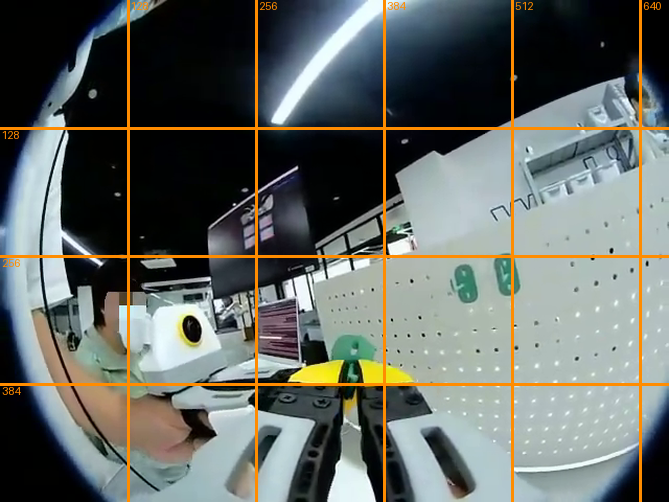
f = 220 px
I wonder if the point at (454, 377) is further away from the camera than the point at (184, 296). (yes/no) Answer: no
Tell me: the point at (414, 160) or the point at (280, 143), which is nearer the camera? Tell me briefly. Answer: It looks like the point at (280, 143) is nearer.
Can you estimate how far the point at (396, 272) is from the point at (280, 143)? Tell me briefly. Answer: 2.46 meters or so.
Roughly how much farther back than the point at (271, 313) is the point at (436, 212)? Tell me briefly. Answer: The gap is 1.79 meters.
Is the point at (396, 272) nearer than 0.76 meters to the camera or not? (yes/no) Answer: yes
